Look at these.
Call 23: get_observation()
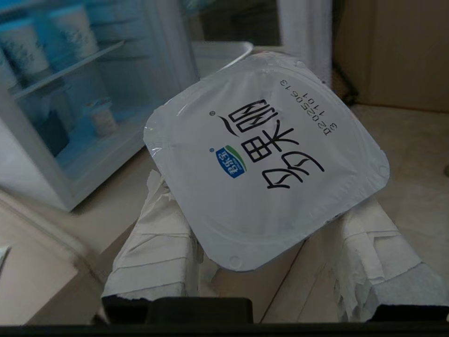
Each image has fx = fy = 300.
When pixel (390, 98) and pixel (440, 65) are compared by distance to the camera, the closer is pixel (440, 65).
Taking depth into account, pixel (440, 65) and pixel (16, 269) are 2.11 m apart.
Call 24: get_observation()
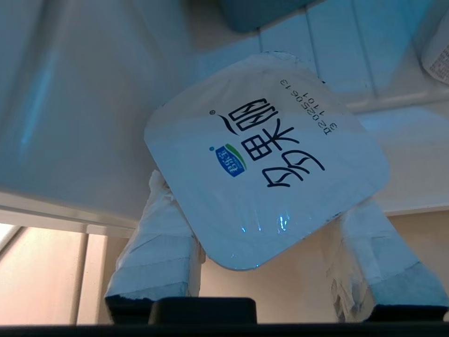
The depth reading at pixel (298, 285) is 0.20 m.
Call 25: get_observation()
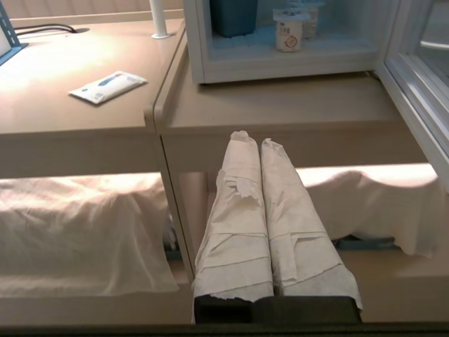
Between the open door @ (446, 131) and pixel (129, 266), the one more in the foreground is the open door @ (446, 131).
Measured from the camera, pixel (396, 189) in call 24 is 0.15 m away.
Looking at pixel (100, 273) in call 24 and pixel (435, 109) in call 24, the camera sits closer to pixel (435, 109) in call 24.
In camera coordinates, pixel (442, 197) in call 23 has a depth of 1.38 m.
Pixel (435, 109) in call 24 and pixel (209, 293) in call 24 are 0.18 m apart.
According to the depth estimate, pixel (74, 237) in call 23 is 0.51 m from the camera.
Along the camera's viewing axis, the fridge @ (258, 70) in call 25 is 0.56 m out.
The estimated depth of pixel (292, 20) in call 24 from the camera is 0.19 m.
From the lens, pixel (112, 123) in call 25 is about 0.49 m away.
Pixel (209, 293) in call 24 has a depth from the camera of 0.21 m.
